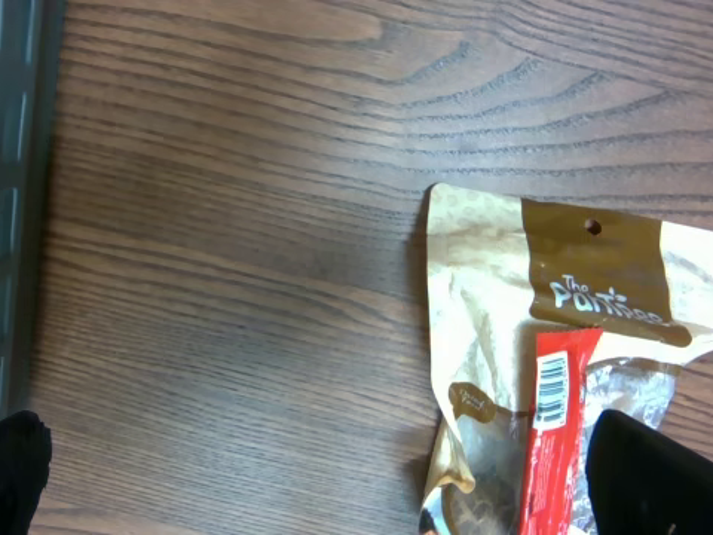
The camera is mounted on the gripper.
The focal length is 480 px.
Is the straight-line distance from the robot's fingertips to the white barcode at x=551, y=364 at most 10 cm? Return JSON.
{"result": false}
Gripper fingertips to the tan snack pouch at x=541, y=266, straight line: at most 39 cm? Return JSON.
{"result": true}
